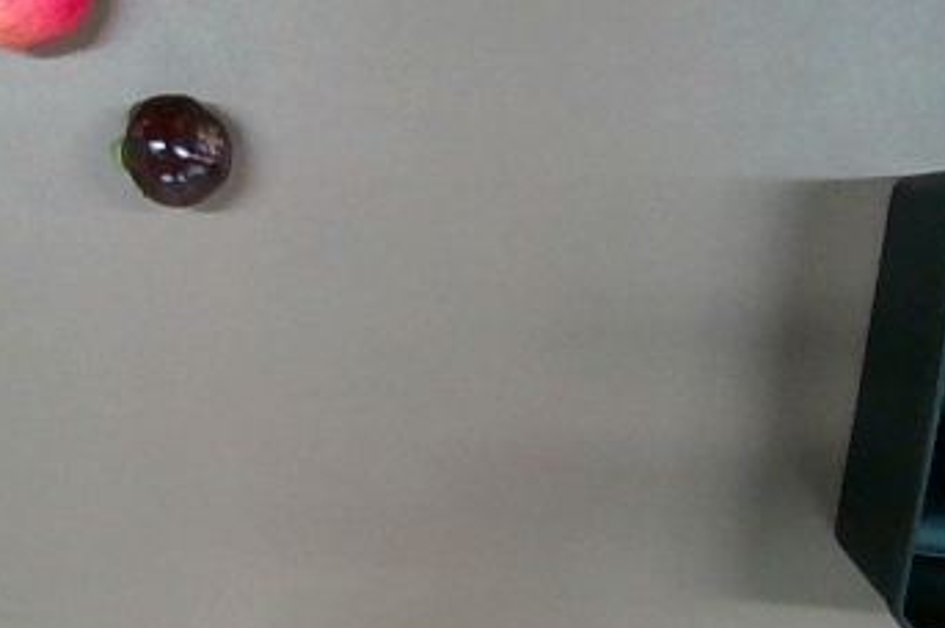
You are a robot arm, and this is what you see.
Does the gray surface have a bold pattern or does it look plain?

It looks plain, with no bold pattern.

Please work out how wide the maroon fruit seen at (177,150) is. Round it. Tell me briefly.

About 0.06 m, judging by the image.

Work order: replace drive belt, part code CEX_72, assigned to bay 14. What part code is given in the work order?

The part code is CEX_72.

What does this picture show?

A gray surface seen from above holds a shiny dark purple-red item with a bit of green on its side, with part of a pinkish-red round item at the top left and part of a black object at the right edge.

